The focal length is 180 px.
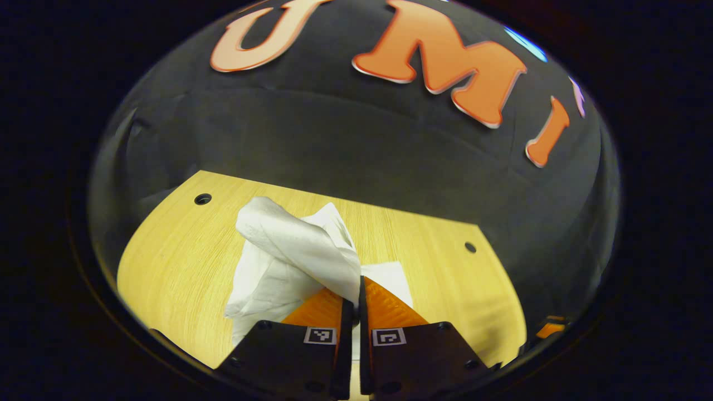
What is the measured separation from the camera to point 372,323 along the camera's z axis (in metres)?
0.078

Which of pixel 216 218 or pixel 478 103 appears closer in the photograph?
pixel 478 103

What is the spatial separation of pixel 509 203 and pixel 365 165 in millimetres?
569

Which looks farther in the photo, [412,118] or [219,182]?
[219,182]

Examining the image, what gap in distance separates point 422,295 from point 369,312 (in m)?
0.323

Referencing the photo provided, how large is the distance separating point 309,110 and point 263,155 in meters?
0.191

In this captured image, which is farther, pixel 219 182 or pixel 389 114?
pixel 219 182

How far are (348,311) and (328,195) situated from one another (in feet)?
1.491

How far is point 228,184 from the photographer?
18.34 inches

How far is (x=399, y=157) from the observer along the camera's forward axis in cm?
41.8

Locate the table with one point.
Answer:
[167,256]

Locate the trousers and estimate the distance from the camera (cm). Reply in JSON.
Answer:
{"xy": [289, 250], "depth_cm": 11.1}

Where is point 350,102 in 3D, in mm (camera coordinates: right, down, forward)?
(-13, -242, 319)

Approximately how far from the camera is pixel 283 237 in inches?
4.33

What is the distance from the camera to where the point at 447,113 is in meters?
0.310

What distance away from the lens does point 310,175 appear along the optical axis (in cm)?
46.9

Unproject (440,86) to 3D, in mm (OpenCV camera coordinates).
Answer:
(170, -271, 255)

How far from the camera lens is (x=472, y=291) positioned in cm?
35.0

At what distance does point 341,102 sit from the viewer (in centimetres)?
31.8
